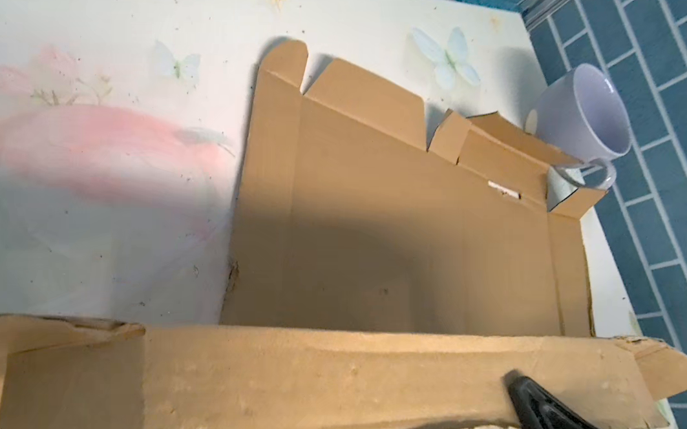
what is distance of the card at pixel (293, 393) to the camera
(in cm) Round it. 16cm, roughly.
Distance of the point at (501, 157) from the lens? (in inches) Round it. It's roughly 23in from the lens.
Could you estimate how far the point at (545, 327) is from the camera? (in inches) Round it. That's 22in.
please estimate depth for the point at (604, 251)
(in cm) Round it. About 70cm.
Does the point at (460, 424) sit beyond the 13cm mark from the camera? yep
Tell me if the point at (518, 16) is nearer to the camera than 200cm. yep
